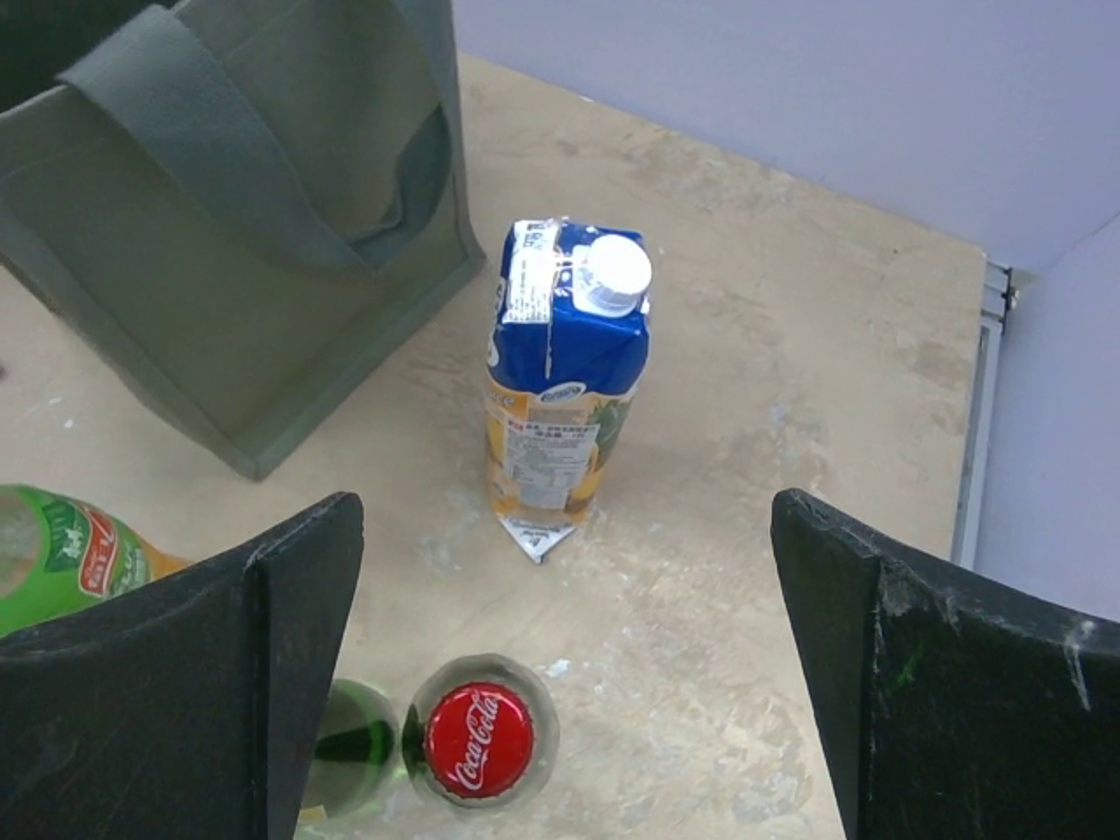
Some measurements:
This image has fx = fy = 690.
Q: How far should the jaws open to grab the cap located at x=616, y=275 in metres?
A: 0.027
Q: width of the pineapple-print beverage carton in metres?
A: 0.069
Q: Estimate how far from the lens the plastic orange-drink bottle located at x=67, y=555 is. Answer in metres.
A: 0.271
